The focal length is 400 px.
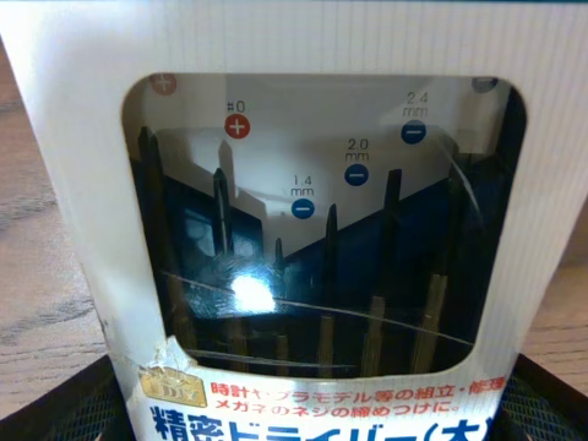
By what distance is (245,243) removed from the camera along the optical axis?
6.4cm

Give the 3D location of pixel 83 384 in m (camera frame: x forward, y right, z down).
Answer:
(0.070, -0.037, 0.029)

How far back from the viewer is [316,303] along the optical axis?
0.065 m

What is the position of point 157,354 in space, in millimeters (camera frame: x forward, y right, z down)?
(67, -23, 22)

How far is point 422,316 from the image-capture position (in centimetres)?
6.4

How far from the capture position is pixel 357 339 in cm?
6.5

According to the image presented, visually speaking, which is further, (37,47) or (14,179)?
(14,179)

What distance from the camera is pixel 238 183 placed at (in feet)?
0.203

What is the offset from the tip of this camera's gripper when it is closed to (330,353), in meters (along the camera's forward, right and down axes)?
(-0.030, 0.003, -0.013)

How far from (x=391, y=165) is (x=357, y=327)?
0.027 m

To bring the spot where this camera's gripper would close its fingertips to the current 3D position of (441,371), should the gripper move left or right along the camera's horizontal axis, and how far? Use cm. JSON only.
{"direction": "right", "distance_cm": 2.1}

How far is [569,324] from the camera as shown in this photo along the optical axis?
8.8 centimetres

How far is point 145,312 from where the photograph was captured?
0.209ft

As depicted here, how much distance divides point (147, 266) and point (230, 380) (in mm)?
23

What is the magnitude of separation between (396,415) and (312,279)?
0.028 meters

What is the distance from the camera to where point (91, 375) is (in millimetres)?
73

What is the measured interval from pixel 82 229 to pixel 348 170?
4.0 cm

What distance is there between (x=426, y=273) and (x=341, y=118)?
0.092 feet

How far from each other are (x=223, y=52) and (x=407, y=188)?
0.033 m

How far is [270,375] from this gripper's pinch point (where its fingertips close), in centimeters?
3.1

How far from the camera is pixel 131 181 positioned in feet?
0.178

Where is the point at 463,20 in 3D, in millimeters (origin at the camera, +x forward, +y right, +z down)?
(42, 19, -22)
